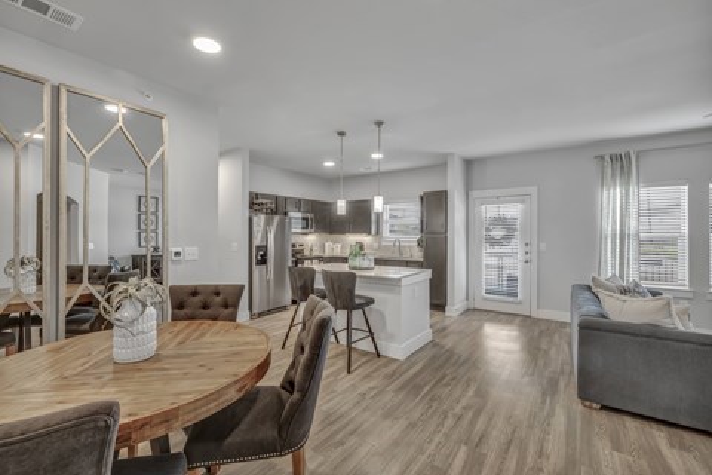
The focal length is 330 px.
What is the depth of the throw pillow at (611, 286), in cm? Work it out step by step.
Edges: (591, 278), (627, 286)
True size ≈ 36.1 cm
Size in pixels = √((627 - 591)² + (286 - 278)²) = 37 px
Distance = focal length · true size / size in pixels = 330 · 36.1 / 37 = 322.0 cm
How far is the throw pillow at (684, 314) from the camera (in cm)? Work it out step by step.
Edges: (681, 303), (685, 329)
True size ≈ 22.3 cm
Size in pixels = √((685 - 681)² + (329 - 303)²) = 26 px
Distance = focal length · true size / size in pixels = 330 · 22.3 / 26 = 283.0 cm
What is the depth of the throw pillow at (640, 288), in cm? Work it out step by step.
Edges: (629, 280), (648, 297)
True size ≈ 24.5 cm
Size in pixels = √((648 - 629)² + (297 - 280)²) = 25 px
Distance = focal length · true size / size in pixels = 330 · 24.5 / 25 = 323.4 cm
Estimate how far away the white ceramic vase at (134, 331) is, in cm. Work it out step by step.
Edges: (134, 298), (134, 362)
True size ≈ 28.3 cm
Size in pixels = 362 - 298 = 64 px
Distance = focal length · true size / size in pixels = 330 · 28.3 / 64 = 145.9 cm
